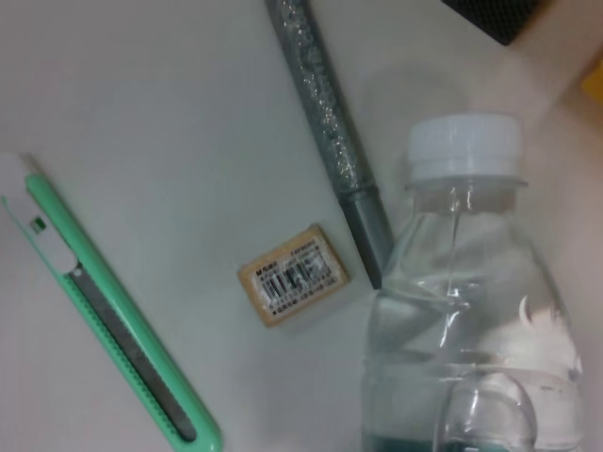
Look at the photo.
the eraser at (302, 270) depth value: 18.8cm
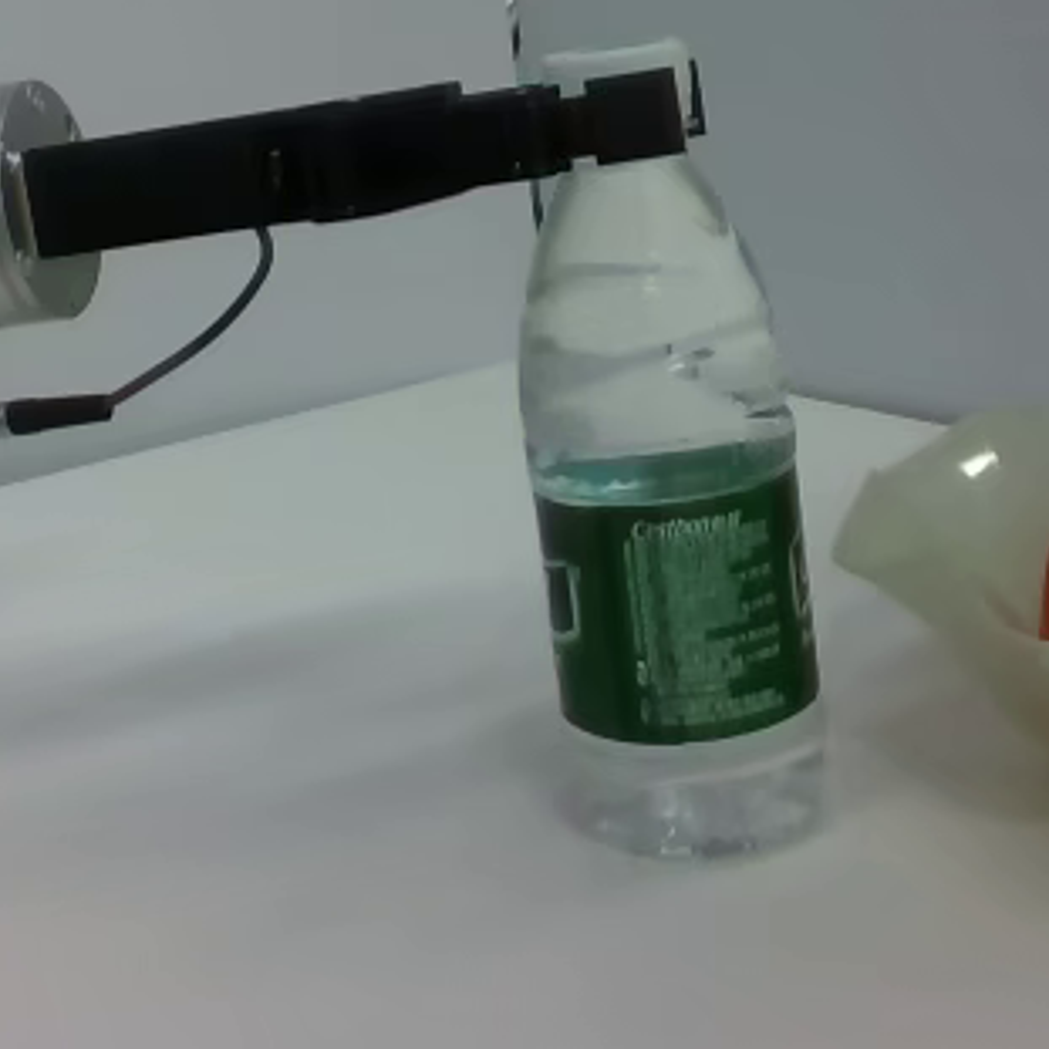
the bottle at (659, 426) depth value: 43.0cm
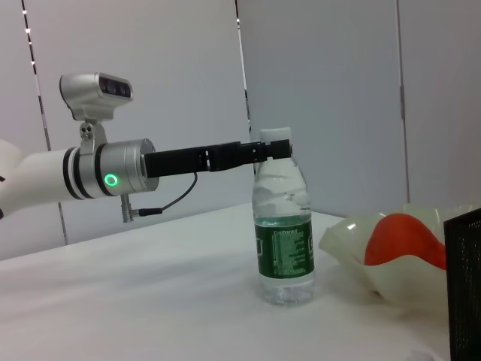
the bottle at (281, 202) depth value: 43.1cm
